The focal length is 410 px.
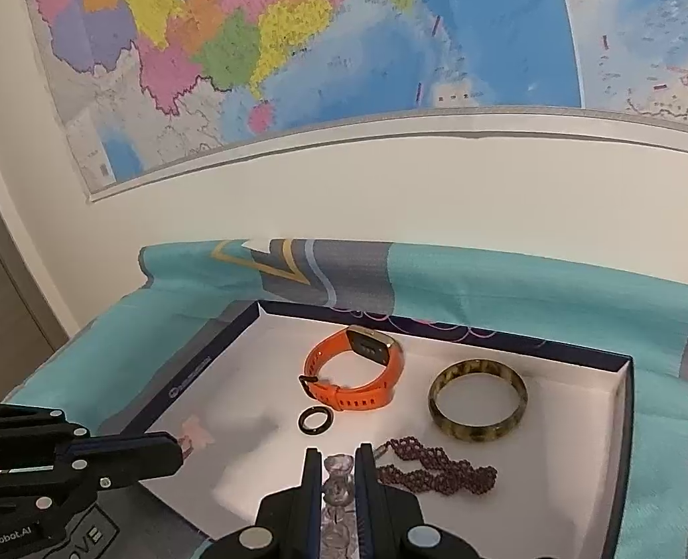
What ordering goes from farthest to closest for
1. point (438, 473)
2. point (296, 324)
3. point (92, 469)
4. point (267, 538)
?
point (296, 324) > point (438, 473) > point (92, 469) > point (267, 538)

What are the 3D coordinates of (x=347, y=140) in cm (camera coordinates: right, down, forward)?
(0.4, -12.1, 34.0)

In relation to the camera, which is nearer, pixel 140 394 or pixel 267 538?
pixel 267 538

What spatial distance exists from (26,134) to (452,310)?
0.992m

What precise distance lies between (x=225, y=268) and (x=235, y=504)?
0.321 meters

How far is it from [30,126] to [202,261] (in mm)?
641

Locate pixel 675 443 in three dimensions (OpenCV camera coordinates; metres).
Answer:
(0.192, 0.080, 0.161)

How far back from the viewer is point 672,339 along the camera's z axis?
22.3 cm

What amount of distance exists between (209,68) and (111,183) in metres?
0.342

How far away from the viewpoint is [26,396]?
379 mm

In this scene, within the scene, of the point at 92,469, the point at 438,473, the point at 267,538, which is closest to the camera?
the point at 267,538

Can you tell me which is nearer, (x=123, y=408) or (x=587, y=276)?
(x=587, y=276)

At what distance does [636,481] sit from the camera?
0.509ft

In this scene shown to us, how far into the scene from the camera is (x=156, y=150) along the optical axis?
47.9cm

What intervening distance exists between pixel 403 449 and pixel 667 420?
0.166 m

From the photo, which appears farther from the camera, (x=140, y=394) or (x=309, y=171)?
(x=309, y=171)

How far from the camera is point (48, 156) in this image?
2.252 ft

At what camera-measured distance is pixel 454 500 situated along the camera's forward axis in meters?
0.180

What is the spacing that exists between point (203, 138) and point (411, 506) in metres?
0.437

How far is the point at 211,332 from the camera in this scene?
14.97 inches

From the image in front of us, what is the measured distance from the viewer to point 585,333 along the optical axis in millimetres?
265

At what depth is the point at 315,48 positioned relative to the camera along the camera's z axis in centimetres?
30.0

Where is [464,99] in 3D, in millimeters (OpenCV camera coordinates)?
(84, -131, 263)
